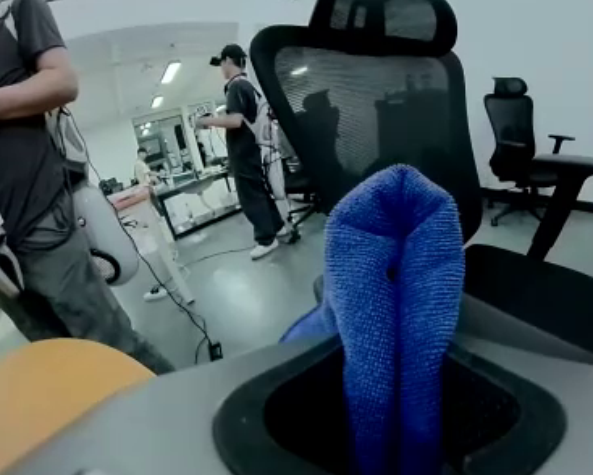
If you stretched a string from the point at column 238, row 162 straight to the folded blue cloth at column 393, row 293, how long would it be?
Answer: It's about 183 cm.
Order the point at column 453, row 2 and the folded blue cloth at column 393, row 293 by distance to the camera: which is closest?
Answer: The folded blue cloth at column 393, row 293 sits closer.
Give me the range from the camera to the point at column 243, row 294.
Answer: Approximately 170 cm.
